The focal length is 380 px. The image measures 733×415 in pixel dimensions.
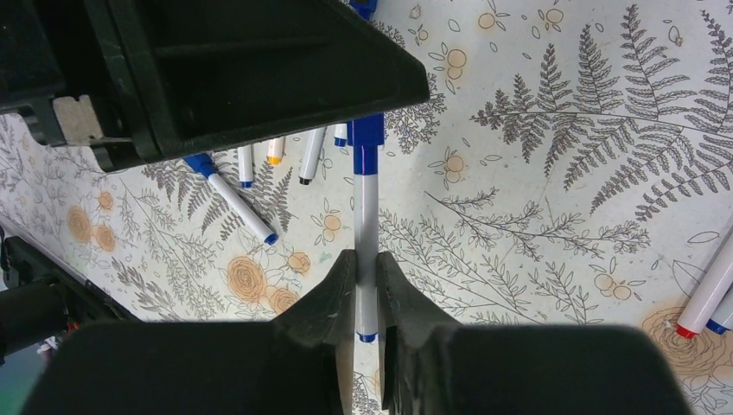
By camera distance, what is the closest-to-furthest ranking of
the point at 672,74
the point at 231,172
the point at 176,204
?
the point at 672,74 < the point at 231,172 < the point at 176,204

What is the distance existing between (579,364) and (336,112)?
95 millimetres

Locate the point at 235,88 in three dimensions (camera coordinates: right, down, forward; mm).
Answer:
(-37, -34, 103)

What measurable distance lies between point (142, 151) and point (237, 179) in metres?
0.21

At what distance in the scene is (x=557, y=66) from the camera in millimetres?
195

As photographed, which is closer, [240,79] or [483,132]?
[240,79]

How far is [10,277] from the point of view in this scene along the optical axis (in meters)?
0.43

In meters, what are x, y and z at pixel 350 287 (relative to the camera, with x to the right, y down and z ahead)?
(-0.006, 0.022, 0.109)

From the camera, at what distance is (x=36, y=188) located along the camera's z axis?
39.9 centimetres

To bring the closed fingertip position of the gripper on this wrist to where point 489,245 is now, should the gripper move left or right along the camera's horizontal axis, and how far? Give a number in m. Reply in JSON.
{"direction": "right", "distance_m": 0.073}

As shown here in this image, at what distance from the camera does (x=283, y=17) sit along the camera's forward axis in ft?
0.34

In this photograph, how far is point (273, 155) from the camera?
26.4cm

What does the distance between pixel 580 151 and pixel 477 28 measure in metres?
0.09

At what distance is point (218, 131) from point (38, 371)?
1.872 ft

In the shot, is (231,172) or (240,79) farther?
(231,172)

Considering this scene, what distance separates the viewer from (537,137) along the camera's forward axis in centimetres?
20.5

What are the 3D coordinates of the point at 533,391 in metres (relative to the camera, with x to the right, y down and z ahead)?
(0.014, 0.015, 0.031)

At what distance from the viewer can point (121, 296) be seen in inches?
14.87

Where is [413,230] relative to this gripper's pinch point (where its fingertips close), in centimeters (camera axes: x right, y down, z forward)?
(2.9, -0.6, 9.4)

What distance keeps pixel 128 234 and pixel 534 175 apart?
0.36 m

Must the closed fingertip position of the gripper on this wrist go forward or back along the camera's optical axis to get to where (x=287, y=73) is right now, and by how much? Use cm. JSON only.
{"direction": "back", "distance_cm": 4.2}

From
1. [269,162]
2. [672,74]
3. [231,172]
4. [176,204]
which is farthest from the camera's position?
[176,204]

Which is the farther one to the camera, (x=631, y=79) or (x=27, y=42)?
(x=631, y=79)

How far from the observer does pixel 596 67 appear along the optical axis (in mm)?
189

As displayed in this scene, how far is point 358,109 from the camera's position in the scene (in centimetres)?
11.5

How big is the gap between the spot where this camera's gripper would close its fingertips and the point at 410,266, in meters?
0.10

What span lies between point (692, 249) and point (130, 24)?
24.9 centimetres
